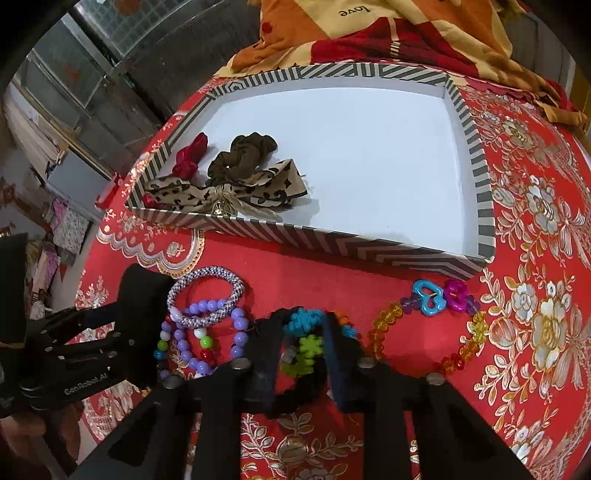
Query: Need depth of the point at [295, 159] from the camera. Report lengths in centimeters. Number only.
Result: 19
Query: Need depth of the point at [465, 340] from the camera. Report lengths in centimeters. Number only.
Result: 10
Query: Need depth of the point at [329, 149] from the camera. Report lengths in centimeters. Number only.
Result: 18
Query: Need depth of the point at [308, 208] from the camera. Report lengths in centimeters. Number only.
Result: 17
